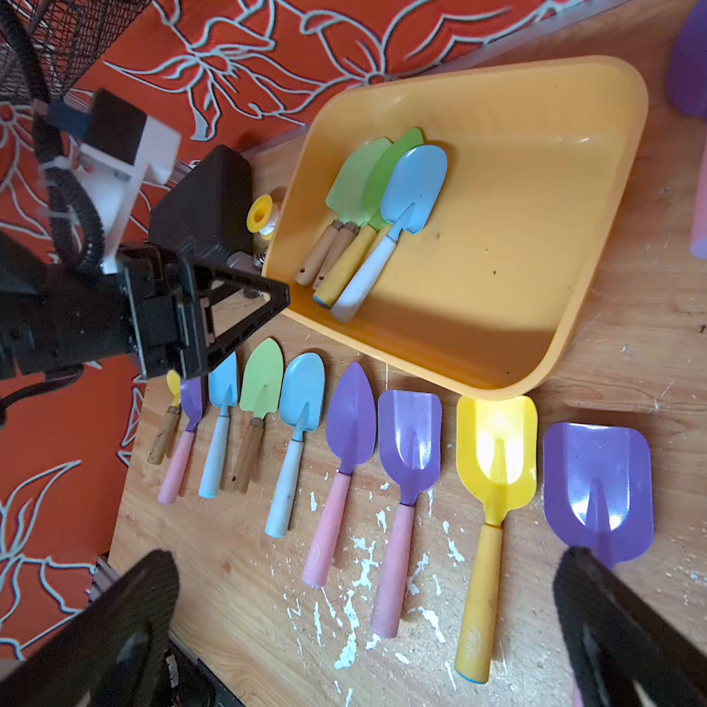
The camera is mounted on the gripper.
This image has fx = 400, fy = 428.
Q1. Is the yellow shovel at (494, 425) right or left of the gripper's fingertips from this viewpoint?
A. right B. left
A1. A.

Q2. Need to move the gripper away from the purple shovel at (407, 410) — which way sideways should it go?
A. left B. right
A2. A.

